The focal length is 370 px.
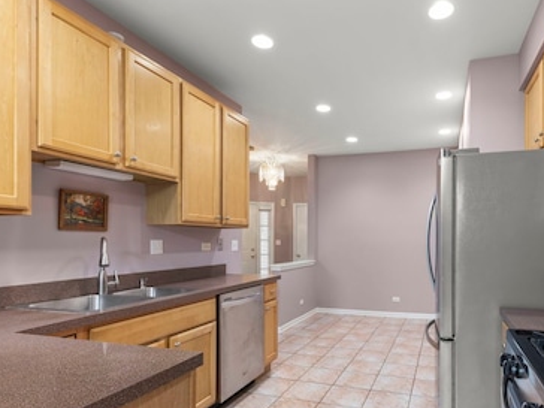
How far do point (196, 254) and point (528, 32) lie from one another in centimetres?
312

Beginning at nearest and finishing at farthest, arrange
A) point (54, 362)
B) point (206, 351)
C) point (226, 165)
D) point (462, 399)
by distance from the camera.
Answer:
1. point (54, 362)
2. point (462, 399)
3. point (206, 351)
4. point (226, 165)

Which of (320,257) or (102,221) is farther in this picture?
(320,257)

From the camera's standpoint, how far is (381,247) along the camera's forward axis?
552 centimetres

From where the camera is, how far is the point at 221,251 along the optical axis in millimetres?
3799

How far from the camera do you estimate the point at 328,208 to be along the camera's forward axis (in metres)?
6.01

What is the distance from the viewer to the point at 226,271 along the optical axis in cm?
382

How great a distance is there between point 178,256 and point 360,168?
3.53 m

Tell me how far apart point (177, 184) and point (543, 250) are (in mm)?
2417

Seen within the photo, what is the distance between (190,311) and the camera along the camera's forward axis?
2392 mm

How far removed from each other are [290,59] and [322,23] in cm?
55

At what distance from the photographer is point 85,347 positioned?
4.10ft

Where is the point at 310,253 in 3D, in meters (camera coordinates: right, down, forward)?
(0.69, 0.84, 6.00)

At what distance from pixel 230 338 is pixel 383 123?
3.08m

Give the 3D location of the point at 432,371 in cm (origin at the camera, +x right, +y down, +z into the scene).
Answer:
(151, 157, 306)

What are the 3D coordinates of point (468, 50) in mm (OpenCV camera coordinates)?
(1492, -1148, 2639)

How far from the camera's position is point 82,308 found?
2416 mm

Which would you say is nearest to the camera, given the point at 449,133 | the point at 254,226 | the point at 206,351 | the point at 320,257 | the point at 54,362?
the point at 54,362

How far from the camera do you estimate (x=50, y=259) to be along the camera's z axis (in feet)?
7.85

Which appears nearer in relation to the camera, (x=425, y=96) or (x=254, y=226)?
(x=425, y=96)

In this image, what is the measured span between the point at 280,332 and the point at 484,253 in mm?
3392

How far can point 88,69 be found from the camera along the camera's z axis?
2.30 metres

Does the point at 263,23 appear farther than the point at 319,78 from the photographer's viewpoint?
No
